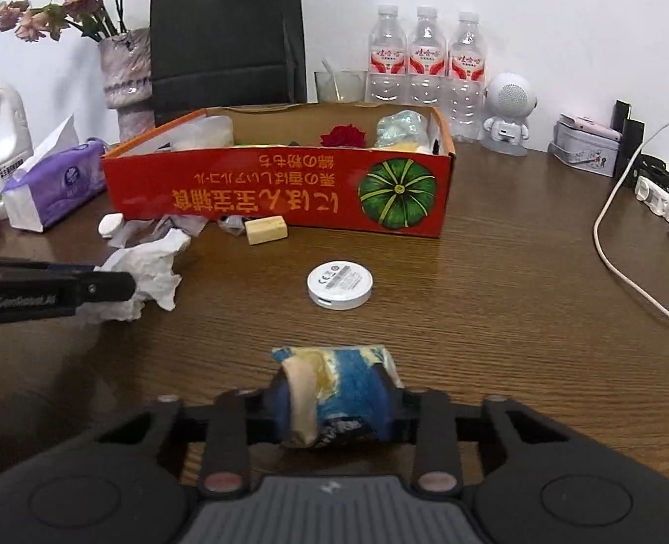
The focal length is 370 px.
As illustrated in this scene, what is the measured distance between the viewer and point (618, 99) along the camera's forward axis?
0.458 m

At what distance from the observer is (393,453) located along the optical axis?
0.468 feet

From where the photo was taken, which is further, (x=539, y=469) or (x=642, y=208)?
(x=642, y=208)

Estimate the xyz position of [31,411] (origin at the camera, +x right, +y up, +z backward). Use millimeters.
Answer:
(-179, -79, -147)

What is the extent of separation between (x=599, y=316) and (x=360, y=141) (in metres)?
0.347

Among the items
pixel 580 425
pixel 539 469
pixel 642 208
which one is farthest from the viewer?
pixel 642 208

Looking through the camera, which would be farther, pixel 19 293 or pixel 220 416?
pixel 19 293

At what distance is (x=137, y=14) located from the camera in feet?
1.790

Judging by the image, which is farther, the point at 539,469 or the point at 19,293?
the point at 19,293

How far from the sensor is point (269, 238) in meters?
0.287

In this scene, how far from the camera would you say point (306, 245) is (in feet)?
0.929

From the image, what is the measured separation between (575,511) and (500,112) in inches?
23.19

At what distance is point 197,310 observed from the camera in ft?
0.728

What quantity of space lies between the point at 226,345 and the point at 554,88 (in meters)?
0.644

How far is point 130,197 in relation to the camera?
12.67 inches

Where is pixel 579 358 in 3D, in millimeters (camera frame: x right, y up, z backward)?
(146, -50, -178)

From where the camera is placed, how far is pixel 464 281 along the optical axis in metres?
0.243

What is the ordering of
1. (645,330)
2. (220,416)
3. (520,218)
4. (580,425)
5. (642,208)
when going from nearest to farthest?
(220,416)
(580,425)
(645,330)
(520,218)
(642,208)

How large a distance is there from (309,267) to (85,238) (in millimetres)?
250

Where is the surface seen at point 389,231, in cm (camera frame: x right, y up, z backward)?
(4.5, 3.2, -29.2)

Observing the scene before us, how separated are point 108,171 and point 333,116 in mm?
289

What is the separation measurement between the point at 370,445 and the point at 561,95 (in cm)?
64.7

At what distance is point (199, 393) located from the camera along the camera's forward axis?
0.169 meters
